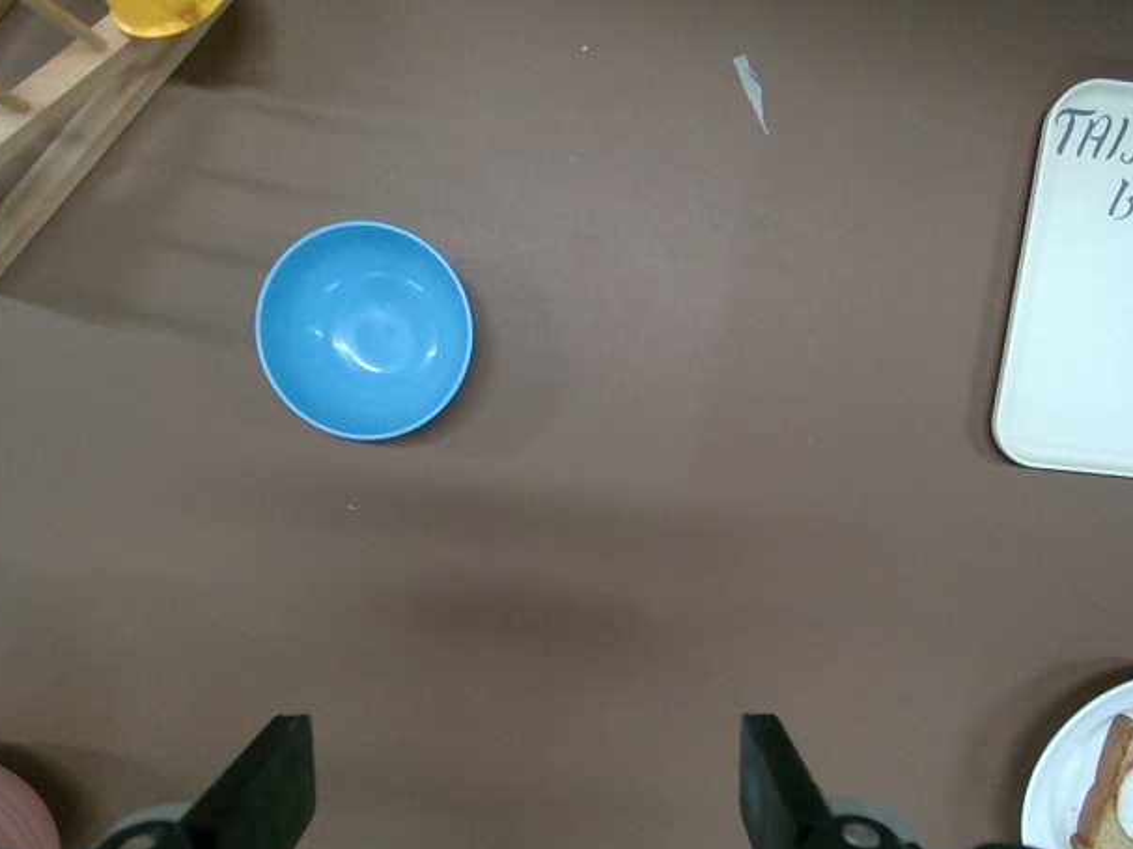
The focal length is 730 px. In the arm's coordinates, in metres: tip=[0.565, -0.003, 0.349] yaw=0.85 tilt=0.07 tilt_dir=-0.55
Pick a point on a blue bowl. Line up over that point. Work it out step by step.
Blue bowl: at (364, 325)
Where the gripper would land: (554, 466)
Gap right in the picture ~ -0.124 m
Gap up in the picture ~ 0.102 m
Picture right, in the arm's axes = (cos(yaw), sin(yaw)) = (cos(0.85), sin(0.85)) = (0.660, 0.751)
Picture up, in the arm's axes = (-sin(yaw), cos(yaw)) = (-0.751, 0.660)
Move = gap right * picture right + gap up * picture up = -0.124 * (0.660, 0.751) + 0.102 * (-0.751, 0.660) = (-0.158, -0.026) m
Goal = tip + move = (0.565, -0.003) + (-0.158, -0.026) = (0.407, -0.029) m
Distance to move = sqrt((-0.158)**2 + (-0.026)**2) = 0.160 m
Already lined up (within 0.02 m)? 0.160 >= 0.02, so no
